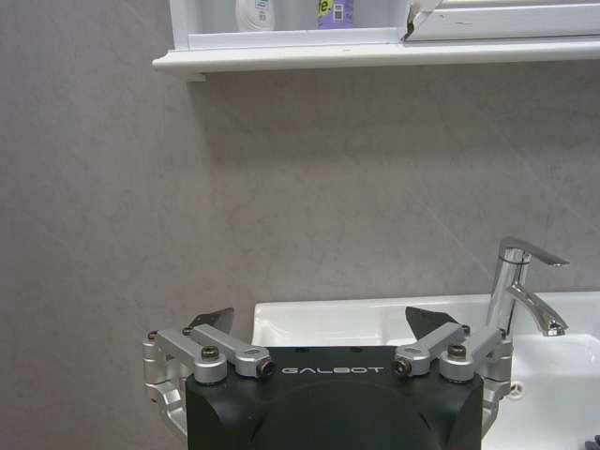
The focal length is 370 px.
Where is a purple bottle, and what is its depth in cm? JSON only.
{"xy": [340, 16], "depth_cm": 43.8}
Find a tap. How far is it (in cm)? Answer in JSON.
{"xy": [516, 253], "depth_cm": 52.5}
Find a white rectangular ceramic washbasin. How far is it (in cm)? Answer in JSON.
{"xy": [553, 412], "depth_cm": 54.9}
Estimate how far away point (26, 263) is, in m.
0.63
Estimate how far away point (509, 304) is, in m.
0.56
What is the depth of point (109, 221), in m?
0.60
